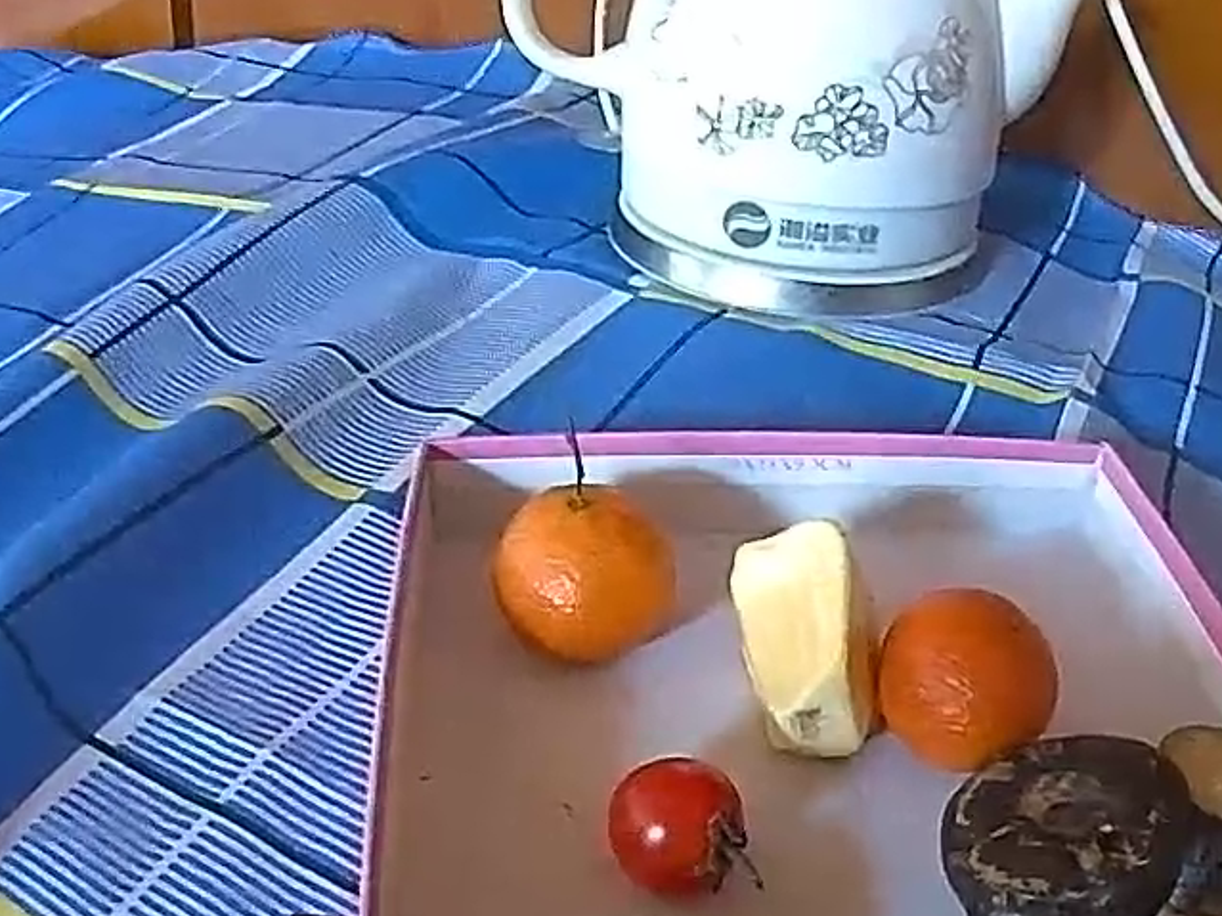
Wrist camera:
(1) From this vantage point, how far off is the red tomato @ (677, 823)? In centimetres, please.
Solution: 21.3
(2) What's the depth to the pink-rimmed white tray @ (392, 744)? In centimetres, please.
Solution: 22.5
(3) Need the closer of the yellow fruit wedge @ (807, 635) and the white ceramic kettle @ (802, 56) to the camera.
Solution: yellow fruit wedge
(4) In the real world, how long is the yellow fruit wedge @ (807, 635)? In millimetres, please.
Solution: 51
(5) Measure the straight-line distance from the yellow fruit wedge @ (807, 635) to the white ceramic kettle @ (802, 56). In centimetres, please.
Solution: 23.4
